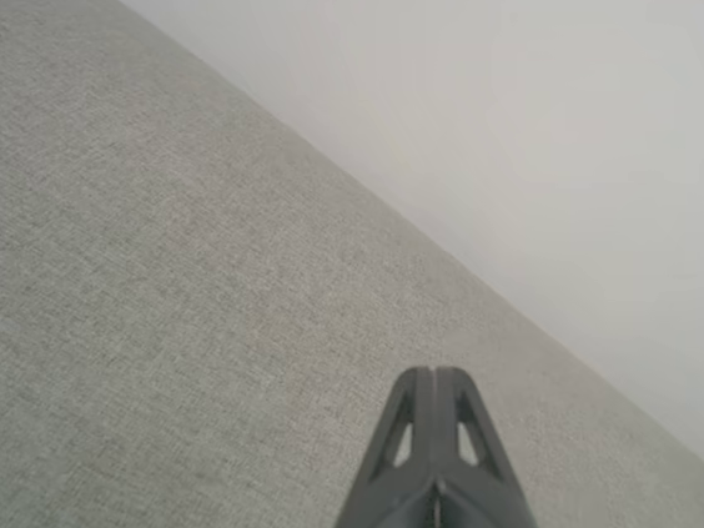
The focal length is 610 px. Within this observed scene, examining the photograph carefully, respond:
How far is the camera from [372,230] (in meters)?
0.428

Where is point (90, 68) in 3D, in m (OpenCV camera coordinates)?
(-0.144, -0.109, 0.377)

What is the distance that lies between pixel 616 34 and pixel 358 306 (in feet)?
1.273

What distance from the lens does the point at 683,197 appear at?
23.21 inches

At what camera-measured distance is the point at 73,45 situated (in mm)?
386

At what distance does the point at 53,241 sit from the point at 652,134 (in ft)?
1.730

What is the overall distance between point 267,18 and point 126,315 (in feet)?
1.424

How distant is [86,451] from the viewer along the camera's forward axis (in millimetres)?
198

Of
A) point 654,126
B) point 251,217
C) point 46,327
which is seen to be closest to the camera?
point 46,327

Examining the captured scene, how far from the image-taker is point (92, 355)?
224mm

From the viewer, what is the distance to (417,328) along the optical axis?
354mm

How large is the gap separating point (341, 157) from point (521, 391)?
35.0cm

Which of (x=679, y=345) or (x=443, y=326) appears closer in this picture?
(x=443, y=326)

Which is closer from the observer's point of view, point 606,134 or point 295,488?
point 295,488

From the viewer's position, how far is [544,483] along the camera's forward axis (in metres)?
0.308

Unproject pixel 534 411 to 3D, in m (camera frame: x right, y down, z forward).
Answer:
(0.113, 0.091, 0.361)

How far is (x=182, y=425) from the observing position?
8.73 inches

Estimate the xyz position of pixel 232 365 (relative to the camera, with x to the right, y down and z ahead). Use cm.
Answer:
(-4.7, 4.1, 25.5)

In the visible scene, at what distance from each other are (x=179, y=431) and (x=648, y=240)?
21.69 inches

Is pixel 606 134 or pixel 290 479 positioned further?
pixel 606 134

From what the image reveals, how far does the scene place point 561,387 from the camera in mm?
413

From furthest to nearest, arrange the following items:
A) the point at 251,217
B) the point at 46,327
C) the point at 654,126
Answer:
the point at 654,126 → the point at 251,217 → the point at 46,327

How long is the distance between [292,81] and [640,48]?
0.328 metres
